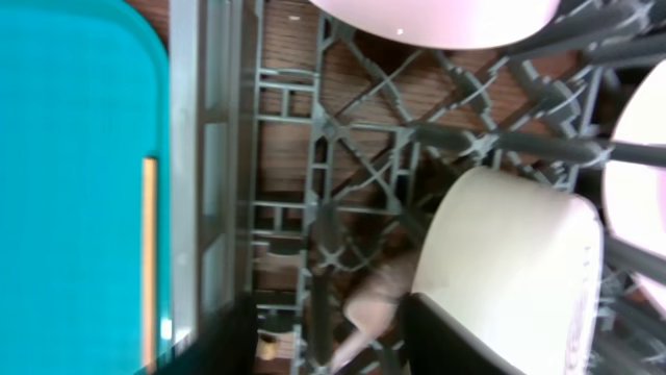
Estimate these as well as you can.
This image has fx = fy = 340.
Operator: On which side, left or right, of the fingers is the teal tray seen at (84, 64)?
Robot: Left.
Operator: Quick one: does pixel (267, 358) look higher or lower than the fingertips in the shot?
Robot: Lower.
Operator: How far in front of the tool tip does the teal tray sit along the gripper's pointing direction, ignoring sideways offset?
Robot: 142 mm.
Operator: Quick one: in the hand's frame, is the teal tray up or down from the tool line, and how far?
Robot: Up 54 mm.
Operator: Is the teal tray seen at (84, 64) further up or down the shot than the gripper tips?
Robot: Up.
